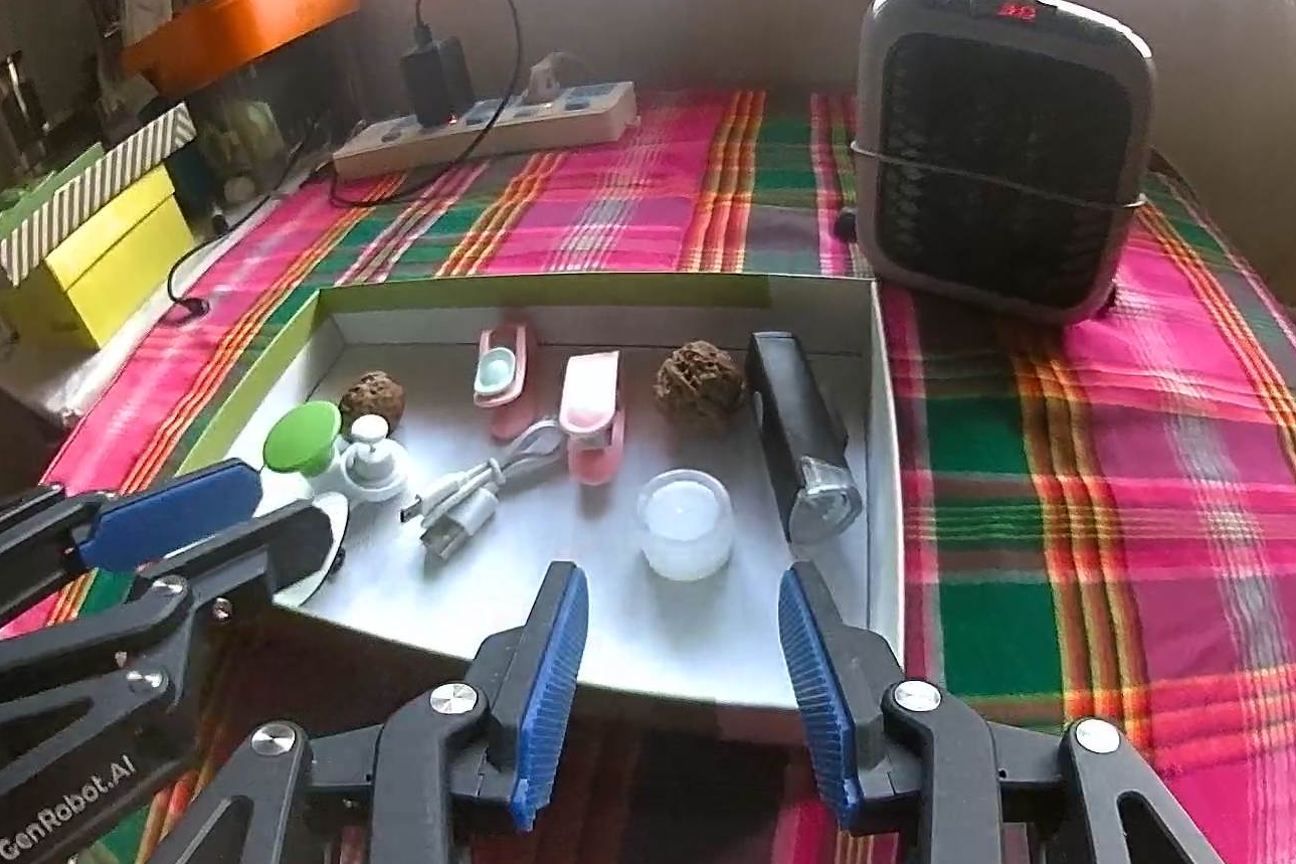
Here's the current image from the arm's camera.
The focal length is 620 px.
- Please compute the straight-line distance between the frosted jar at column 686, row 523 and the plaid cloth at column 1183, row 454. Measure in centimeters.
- About 19.2 centimeters apart.
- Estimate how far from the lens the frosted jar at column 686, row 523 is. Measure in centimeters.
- 16.7 centimeters from the camera.
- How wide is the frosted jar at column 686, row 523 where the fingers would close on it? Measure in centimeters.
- Approximately 2.6 centimeters.
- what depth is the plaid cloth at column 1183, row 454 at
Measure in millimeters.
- It's 178 millimeters away.
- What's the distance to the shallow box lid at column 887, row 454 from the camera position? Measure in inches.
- Approximately 6.3 inches.
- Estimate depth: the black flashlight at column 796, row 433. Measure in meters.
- Around 0.170 meters.
